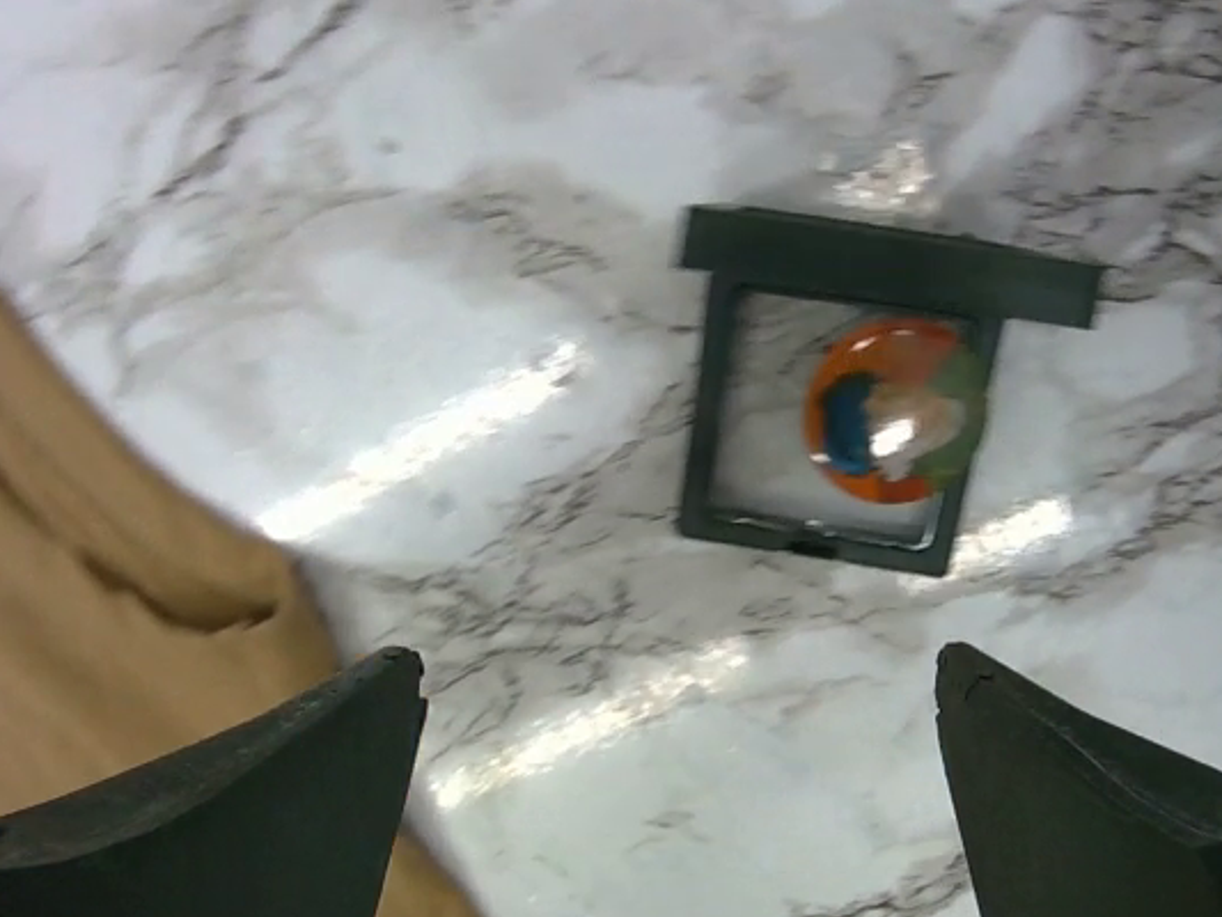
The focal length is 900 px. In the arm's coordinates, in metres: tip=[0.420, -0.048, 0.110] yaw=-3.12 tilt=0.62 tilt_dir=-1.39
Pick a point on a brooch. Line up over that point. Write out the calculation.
Brooch: at (890, 406)
Going straight down, the gripper lands at: (723, 538)
Gap right in the picture ≈ 0.040 m
Gap up in the picture ≈ 0.035 m
Picture right, in the arm's axes = (cos(yaw), sin(yaw)) = (cos(-3.12), sin(-3.12)) = (-1.000, -0.022)
Picture up, in the arm's axes = (-sin(yaw), cos(yaw)) = (0.022, -1.000)
Move = gap right * picture right + gap up * picture up = 0.040 * (-1.000, -0.022) + 0.035 * (0.022, -1.000) = (-0.039, -0.036) m
New position = tip + move = (0.420, -0.048) + (-0.039, -0.036) = (0.381, -0.084) m
Distance to move = sqrt((-0.039)^2 + (-0.036)^2) = 0.053 m
Lined up to begin with (within 0.02 m)? 0.053 >= 0.02, so no
